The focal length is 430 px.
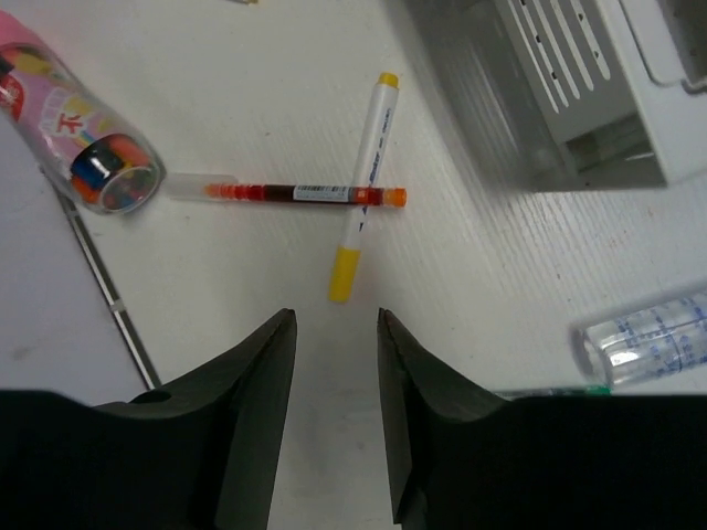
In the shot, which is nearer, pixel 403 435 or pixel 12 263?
pixel 403 435

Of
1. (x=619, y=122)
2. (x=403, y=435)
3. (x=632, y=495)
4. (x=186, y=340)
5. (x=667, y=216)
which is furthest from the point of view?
(x=186, y=340)

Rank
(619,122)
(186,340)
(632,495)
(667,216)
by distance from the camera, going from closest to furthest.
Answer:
(632,495) → (619,122) → (667,216) → (186,340)

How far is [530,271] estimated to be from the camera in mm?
227

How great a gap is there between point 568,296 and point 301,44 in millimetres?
195

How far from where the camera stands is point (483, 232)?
0.228m

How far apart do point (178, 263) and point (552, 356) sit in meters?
0.222

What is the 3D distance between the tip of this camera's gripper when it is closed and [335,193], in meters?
0.091

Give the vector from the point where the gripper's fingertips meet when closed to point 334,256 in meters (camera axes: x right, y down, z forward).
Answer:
(-0.005, -0.025, 0.095)

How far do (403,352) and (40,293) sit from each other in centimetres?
28.2

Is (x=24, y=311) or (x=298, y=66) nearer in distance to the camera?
(x=298, y=66)

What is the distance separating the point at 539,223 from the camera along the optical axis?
0.222 metres

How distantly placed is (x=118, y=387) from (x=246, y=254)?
0.129m

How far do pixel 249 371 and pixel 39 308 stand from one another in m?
0.269

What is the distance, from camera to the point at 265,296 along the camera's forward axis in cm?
25.5

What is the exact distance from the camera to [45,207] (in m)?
0.270

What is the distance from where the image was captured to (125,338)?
276mm

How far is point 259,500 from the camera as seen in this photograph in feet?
0.319

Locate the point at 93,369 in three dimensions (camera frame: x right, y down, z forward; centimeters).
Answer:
(-17.2, 6.5, 28.3)

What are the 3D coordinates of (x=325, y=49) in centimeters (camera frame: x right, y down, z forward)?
(-1.5, -11.8, 22.8)

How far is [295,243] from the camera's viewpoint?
0.811 feet

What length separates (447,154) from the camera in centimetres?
22.5

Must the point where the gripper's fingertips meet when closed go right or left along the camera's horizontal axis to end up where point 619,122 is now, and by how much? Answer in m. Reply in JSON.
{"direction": "right", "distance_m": 0.080}

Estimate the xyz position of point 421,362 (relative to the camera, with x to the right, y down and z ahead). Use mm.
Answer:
(15, 20, 96)

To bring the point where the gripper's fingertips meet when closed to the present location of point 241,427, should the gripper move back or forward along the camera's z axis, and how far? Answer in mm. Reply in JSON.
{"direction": "back", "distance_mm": 69}

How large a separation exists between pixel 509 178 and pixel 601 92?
0.097 m
